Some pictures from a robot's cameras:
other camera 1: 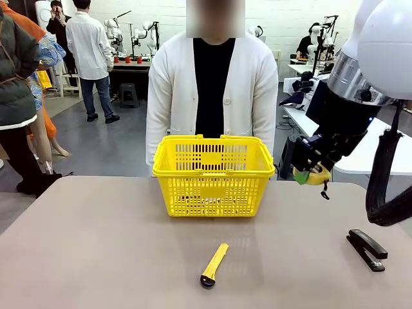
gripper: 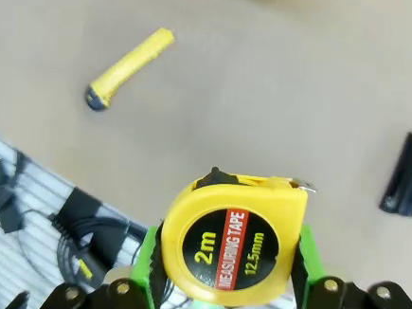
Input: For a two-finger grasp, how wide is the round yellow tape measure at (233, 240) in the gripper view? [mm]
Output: 53 millimeters, roughly.
